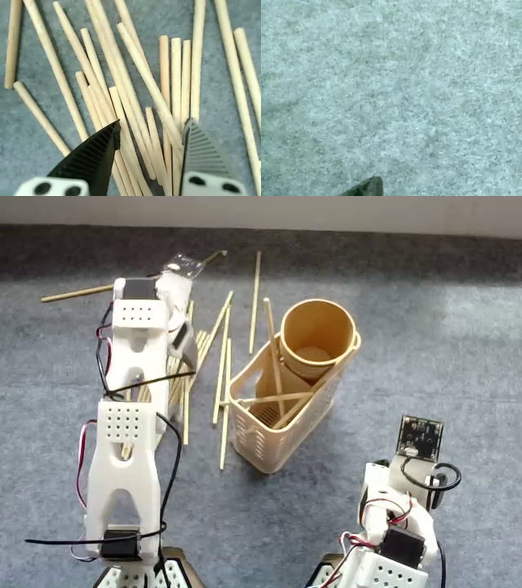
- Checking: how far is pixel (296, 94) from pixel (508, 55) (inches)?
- approx 4.3 in
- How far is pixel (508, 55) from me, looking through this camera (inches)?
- It's about 7.3 in away.
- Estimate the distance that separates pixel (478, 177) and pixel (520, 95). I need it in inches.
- Around 1.9 in.
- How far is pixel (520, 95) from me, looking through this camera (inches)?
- Around 7.0 in.
